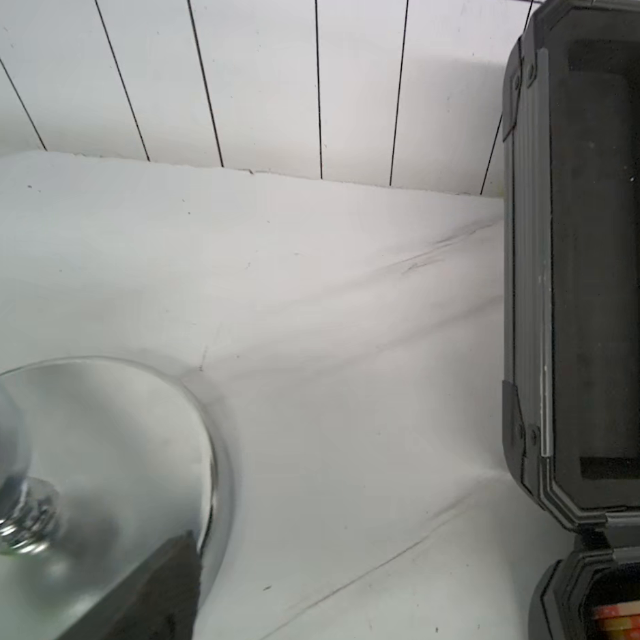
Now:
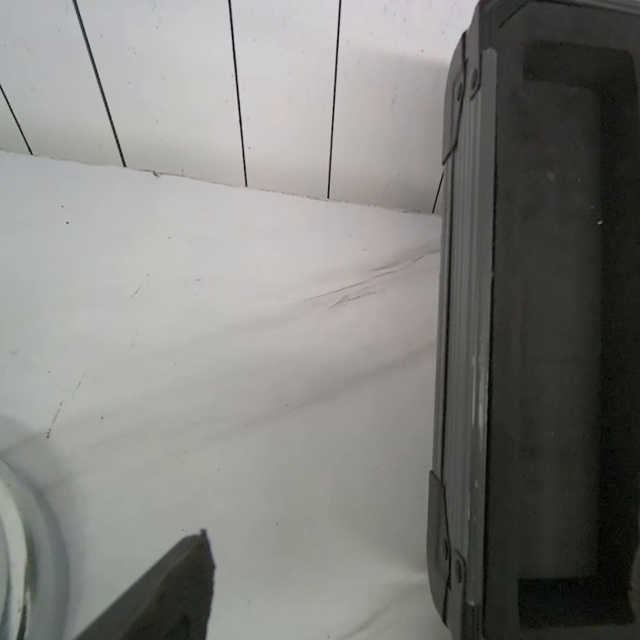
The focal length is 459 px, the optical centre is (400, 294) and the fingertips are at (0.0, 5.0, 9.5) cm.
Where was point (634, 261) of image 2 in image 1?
out of view
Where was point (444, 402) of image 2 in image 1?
[513, 324]
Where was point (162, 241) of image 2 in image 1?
[262, 224]
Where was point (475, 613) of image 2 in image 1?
[548, 464]
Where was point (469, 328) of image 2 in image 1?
[531, 261]
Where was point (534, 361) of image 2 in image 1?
[583, 289]
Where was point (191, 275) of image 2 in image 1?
[289, 251]
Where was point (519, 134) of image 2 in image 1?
[566, 112]
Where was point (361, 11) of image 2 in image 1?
[423, 26]
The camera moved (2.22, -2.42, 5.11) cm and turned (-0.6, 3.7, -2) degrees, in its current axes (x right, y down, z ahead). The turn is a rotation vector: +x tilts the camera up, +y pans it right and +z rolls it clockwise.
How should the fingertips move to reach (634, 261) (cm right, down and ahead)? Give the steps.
In image 1: out of view, so can't triangulate
Depth by eye ≈ 16.3 cm
Right of the camera = (x - centre x) × depth / focal length = (634 - 400) × 16.3 / 459 = 8.3 cm
Down from the camera = (y - centre y) × depth / focal length = (261 - 294) × 16.3 / 459 = -1.2 cm
Offset = (right, down, depth) - fingertips = (8.3, -1.2, 16.3) - (0.0, 5.0, 9.5) = (8.3, -6.2, 6.8) cm
Between the fingers? no
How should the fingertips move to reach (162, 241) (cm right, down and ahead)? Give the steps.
In image 1: (262, 224)
Lens distortion: small
With the camera's turn undone = (262, 224) rotated by (0.6, -3.7, 2) degrees = (231, 212)
Shift in x = 231 - 162 = 69 px
Pixels from centre = 231 - 400 = -169 px
Depth = (focal length × move right - pixels from centre × move ahead) / shift = (459 × 2.22 - (-169) × 5.11) / 69 = (1018.98 - (-863.59)) / 69 = 1882.57 / 69 = 27.3 cm
Right of the camera ≈ -14.3 cm
Down from the camera ≈ -3.0 cm
Offset = (right, down, depth) - fingertips = (-14.3, -3.0, 27.3) - (0.0, 5.0, 9.5) = (-14.3, -8.0, 17.8) cm
Between the fingers? no
